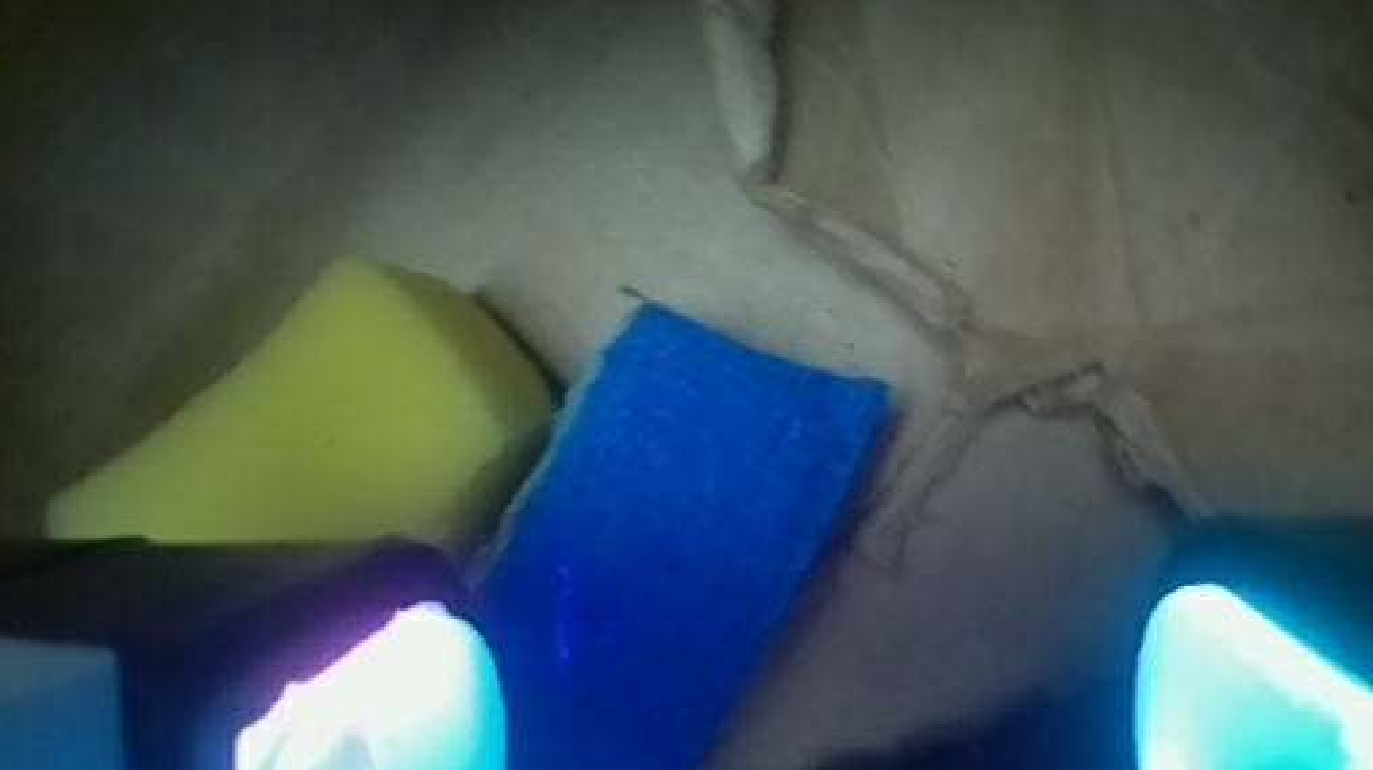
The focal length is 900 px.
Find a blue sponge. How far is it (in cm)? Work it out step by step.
Position in the image: (674, 517)
Endpoints: (499, 551), (741, 684)
Size in the image = √((741 − 499)² + (684 − 551)²) = 276 px
Actual size ≈ 2.7 cm
Distance from the camera = focal length × actual size ÷ size in the image = 900 × 2.7 ÷ 276 = 8.8 cm
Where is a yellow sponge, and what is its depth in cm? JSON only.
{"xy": [385, 412], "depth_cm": 8.8}
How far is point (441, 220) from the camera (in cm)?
11.4
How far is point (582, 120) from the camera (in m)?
0.12
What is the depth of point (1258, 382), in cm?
10.4
